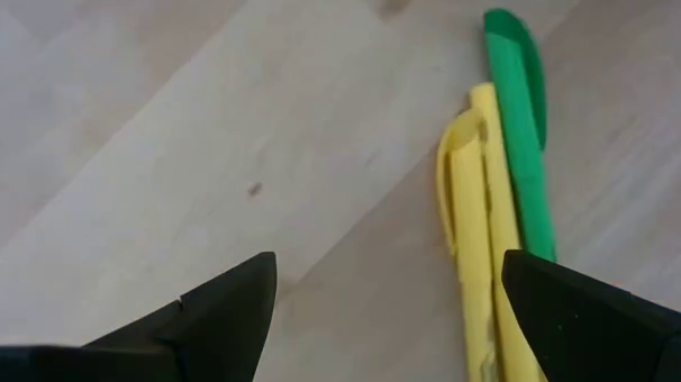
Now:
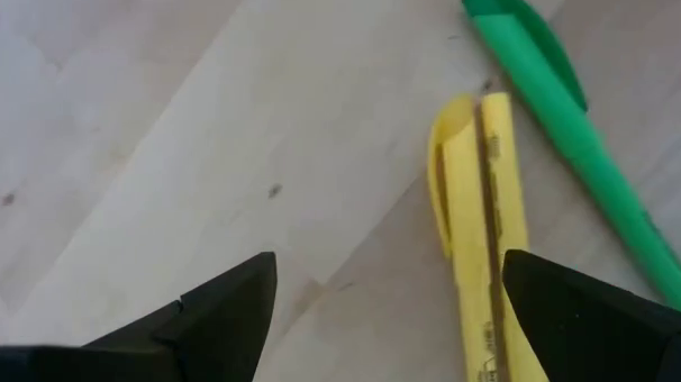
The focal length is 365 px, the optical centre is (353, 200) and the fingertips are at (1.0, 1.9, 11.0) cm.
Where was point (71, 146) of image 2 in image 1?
[47, 126]
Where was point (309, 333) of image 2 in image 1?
[289, 330]
